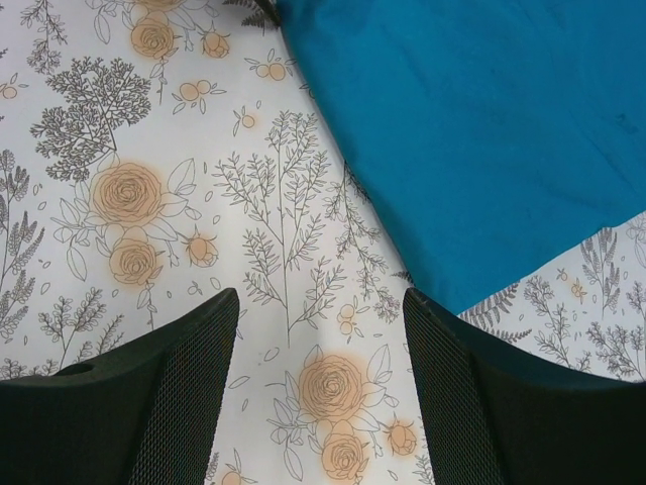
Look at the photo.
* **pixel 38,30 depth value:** 9.5 in
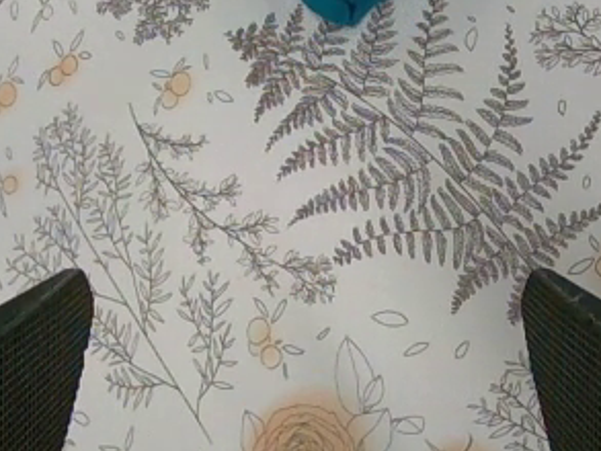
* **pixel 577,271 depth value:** 9.7 in
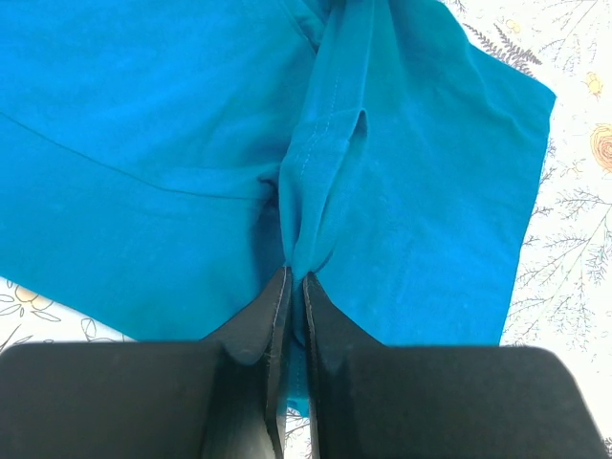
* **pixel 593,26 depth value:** 12.2 in
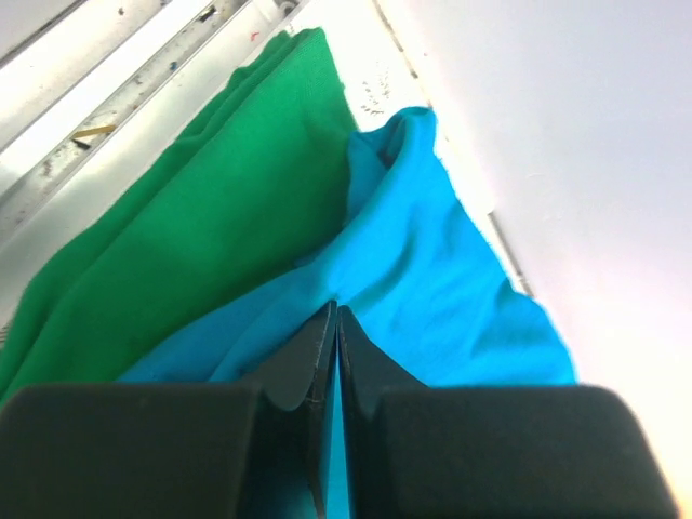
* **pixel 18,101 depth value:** 5.6 in
